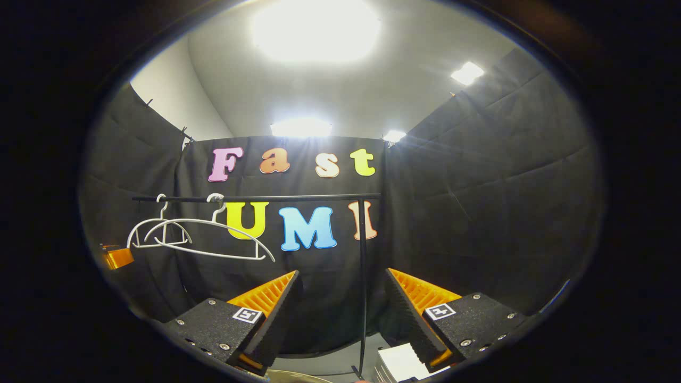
Prompt: Need depth of the point at (374, 110) from the camera. Answer in a sentence.
Response: I'd say 8.1 feet.

Prompt: the depth at the point at (350, 256)? Tell me briefly.
Response: 3.3 feet.

Prompt: Judging from the image, how far is the point at (222, 273) from the point at (374, 110)? Answer in a sentence.
Response: They're about 9.9 feet apart.

Prompt: Please tell me the depth of the point at (222, 273) as seen from the camera. Tell me briefly.
Response: 2.5 feet.

Prompt: how far away is the point at (226, 106) from the camera in this shot
Answer in a sentence.
Response: I'd estimate 5.8 feet.

Prompt: does the point at (384, 90) exceed 4 feet in distance from the camera
Response: Yes

Prompt: I'd like to know the distance between the point at (384, 90) and the point at (370, 239). Tell me briefly.
Response: Best guess: 7.5 feet.

